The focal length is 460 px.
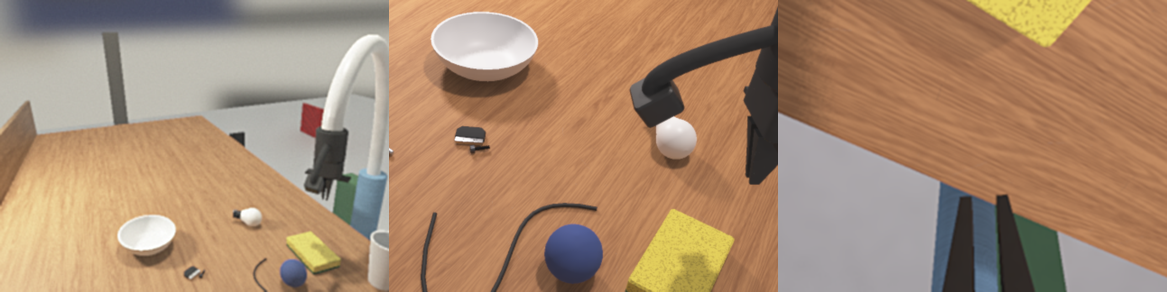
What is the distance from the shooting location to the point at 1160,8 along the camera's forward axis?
23.3cm

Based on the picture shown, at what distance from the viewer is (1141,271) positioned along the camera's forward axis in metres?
1.938

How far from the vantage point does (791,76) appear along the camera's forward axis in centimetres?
26.6

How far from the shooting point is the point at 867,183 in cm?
156.7

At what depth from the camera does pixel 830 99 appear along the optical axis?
27.8 centimetres

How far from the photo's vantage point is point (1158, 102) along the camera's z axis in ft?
0.909

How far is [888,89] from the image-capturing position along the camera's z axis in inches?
10.72

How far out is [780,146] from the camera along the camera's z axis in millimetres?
1449

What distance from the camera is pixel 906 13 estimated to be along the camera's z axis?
0.237m
